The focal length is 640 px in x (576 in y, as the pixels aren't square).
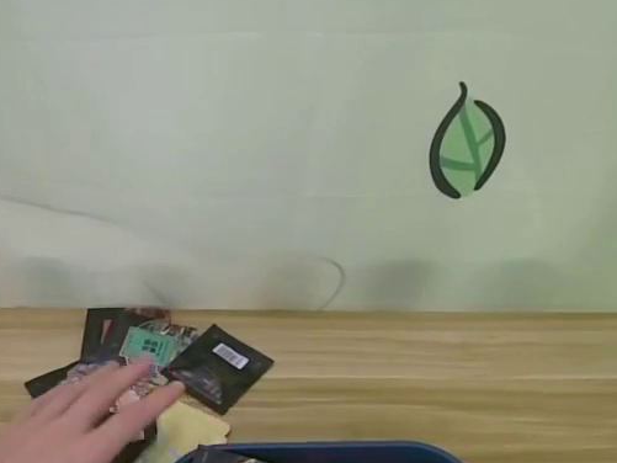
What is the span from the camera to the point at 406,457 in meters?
0.507

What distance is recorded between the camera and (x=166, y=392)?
42.9 centimetres

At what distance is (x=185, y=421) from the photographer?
0.562m

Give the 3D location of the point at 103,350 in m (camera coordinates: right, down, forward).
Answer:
(-0.206, 0.132, 0.612)

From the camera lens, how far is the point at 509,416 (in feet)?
2.026

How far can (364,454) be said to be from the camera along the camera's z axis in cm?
50.3

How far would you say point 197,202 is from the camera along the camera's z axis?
569mm

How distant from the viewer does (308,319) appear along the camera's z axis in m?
0.692

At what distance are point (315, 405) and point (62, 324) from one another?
0.921ft

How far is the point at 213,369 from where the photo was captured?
2.028 ft

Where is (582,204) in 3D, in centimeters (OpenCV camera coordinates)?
(24.0, -2.4, 62.9)

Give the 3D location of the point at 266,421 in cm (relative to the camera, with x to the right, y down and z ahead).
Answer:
(-3.9, 19.7, 58.0)

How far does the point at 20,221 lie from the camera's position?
0.565 meters
